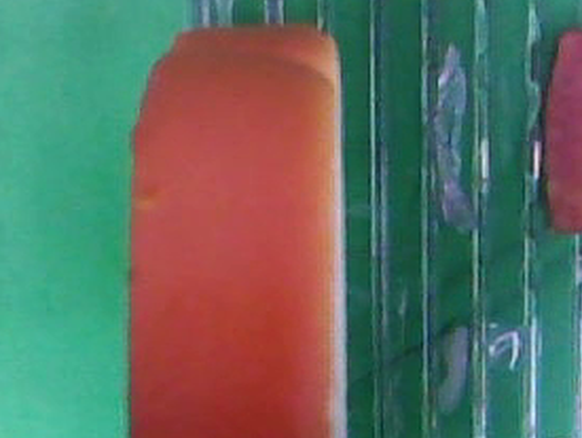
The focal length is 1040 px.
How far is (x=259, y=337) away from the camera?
89 millimetres

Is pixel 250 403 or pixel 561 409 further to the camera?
pixel 561 409

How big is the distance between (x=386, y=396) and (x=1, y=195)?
95mm

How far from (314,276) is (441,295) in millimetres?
143

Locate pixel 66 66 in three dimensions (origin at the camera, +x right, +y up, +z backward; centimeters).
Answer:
(-4.7, 3.2, -21.8)

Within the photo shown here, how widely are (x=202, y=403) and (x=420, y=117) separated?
0.146 m

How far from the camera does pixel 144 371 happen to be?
0.088m

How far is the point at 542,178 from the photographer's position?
22.9 centimetres

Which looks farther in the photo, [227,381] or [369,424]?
[369,424]

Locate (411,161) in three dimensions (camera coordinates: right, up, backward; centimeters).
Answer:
(2.6, 1.2, -22.6)

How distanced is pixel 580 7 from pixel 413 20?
0.035 meters

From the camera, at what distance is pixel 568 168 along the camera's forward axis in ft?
0.739

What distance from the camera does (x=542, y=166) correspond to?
0.749 ft

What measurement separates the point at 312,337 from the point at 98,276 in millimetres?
141

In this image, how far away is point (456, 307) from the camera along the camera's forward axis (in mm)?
231

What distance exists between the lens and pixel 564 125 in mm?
224

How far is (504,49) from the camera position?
0.225m

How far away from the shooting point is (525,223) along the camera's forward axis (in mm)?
230

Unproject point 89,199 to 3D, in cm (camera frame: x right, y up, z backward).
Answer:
(-4.3, 0.4, -22.1)

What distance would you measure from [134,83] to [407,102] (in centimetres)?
5.8
